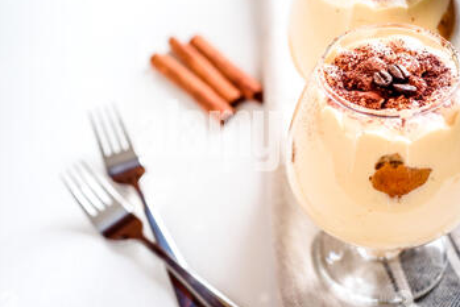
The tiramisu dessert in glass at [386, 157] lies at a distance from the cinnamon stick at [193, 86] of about 20.7 cm.
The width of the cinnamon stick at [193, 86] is 1.0 cm.
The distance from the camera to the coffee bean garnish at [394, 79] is 48.2 cm.
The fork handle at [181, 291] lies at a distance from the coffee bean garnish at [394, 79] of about 15.8 cm.
